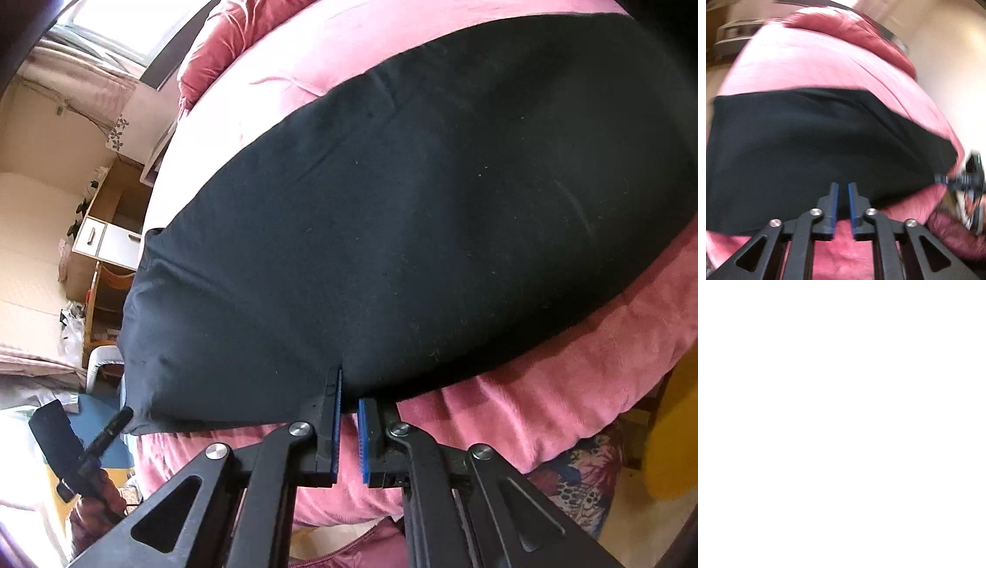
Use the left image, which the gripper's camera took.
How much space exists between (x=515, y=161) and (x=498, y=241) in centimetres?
4.9

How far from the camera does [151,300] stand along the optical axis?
245 millimetres

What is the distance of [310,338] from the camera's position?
0.138 m

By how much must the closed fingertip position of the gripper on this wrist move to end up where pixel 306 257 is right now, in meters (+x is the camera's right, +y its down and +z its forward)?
(-0.023, -0.060, 0.017)

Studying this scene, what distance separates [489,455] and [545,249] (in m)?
0.084

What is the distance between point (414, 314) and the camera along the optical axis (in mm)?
110

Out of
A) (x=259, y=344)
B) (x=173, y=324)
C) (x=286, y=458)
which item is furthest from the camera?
(x=173, y=324)

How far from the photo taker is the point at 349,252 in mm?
133

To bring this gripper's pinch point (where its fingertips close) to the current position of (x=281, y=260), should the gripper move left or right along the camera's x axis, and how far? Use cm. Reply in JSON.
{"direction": "left", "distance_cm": 3.9}

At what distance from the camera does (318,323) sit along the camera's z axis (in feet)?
0.451

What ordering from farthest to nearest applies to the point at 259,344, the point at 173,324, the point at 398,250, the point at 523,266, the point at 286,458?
the point at 173,324 → the point at 259,344 → the point at 398,250 → the point at 523,266 → the point at 286,458

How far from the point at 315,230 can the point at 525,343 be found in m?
0.125

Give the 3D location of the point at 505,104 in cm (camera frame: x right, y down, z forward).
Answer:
(8.9, -11.0, 10.1)

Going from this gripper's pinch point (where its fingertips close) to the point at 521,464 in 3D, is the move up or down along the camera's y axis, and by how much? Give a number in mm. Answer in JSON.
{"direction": "down", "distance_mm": 47}

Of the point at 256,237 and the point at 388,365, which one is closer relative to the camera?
the point at 388,365

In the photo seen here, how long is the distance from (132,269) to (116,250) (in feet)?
0.515

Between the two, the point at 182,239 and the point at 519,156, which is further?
the point at 182,239

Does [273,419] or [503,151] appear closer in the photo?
[503,151]

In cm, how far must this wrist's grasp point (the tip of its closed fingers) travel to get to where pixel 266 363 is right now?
5.5

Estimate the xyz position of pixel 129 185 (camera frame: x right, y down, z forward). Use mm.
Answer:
(-1606, -849, 1371)

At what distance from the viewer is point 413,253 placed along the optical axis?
0.374 ft

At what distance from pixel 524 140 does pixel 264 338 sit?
0.614 feet

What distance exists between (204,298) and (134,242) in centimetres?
158.1

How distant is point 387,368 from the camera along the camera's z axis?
0.368 feet

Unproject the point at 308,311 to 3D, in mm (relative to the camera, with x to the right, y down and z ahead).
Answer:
(-20, 5, 141)

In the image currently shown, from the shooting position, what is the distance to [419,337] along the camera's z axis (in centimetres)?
10.8

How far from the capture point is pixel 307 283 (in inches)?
5.68
